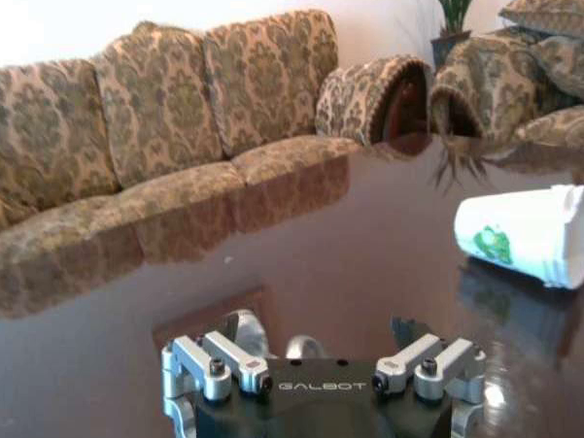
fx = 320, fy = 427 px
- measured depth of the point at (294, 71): 172 cm
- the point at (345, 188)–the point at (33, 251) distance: 100 cm
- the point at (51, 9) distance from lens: 164 cm
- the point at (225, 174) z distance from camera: 126 cm
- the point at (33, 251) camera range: 100 cm
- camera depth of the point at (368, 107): 129 cm
